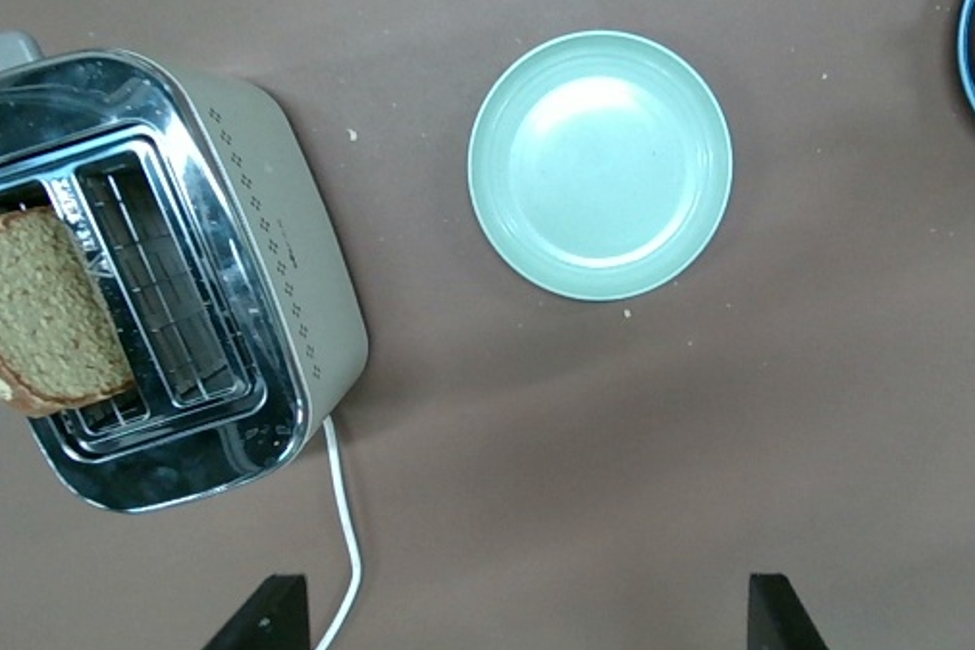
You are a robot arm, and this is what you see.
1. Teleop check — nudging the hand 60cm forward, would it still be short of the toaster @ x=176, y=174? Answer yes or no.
no
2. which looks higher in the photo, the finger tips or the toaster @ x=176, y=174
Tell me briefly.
The toaster @ x=176, y=174 is higher in the photo.
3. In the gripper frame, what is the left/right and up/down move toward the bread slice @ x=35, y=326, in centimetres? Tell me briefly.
It's 26.9cm to the left and 3.3cm up.
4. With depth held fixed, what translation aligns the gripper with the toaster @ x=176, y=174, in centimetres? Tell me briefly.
20.2cm to the left and 11.2cm up.
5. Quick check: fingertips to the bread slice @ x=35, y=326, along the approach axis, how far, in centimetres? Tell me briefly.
About 21.9cm.
